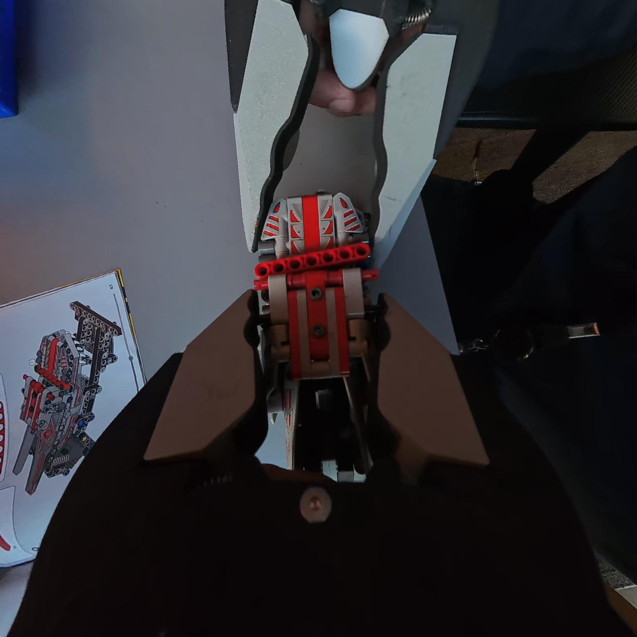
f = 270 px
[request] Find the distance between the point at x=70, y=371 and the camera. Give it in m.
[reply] 0.206 metres
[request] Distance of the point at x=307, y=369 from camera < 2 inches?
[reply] No
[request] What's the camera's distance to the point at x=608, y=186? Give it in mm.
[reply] 176 millimetres
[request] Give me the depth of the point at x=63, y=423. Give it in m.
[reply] 0.200 metres
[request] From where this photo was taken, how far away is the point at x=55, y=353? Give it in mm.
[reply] 208 millimetres
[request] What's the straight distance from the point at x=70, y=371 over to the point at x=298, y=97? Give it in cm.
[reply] 24.5 centimetres
